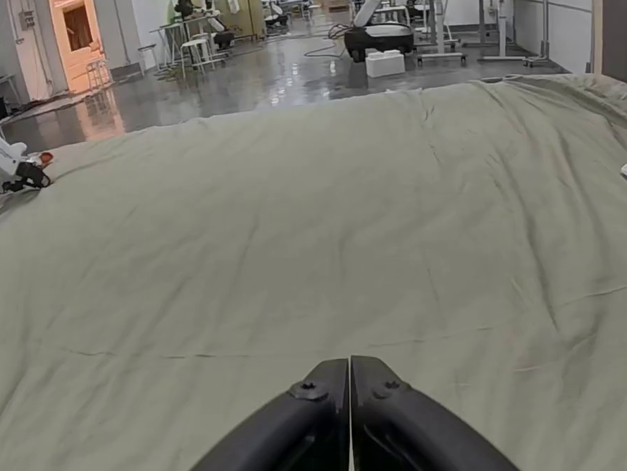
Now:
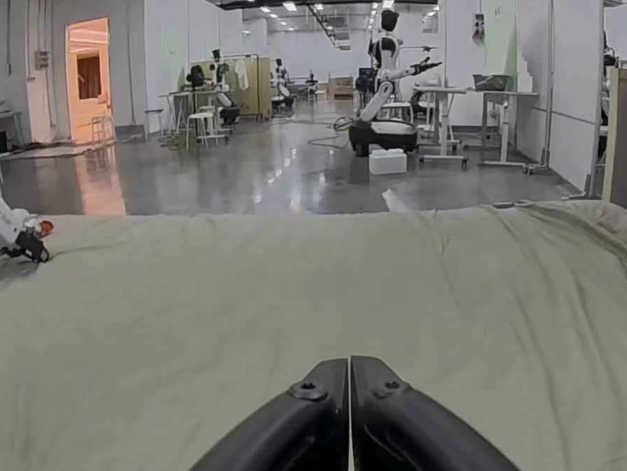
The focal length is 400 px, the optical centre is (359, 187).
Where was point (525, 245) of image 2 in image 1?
[511, 110]
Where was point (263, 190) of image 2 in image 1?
[266, 105]
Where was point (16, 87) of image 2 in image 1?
[5, 51]
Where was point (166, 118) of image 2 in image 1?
[160, 53]
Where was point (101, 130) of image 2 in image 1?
[98, 76]
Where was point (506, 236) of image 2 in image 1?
[491, 105]
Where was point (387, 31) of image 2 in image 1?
out of view
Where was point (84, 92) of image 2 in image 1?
[75, 43]
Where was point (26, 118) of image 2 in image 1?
[20, 80]
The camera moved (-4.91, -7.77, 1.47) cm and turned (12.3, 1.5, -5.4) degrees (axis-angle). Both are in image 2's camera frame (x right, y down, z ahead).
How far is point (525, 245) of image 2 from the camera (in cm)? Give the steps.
Match in image 1: (511, 110)
Lens distortion: too large to triangulate
Depth ≈ 78.0 cm
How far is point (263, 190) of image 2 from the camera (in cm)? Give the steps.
Match in image 1: (266, 105)
Lens distortion: small
With the camera's turn undone = (266, 105) rotated by (-12.3, -1.5, 5.4) degrees = (261, 183)
Disparity in y = 183 - 190 = -7 px, too small to triangulate
Depth ≈ 321.4 cm
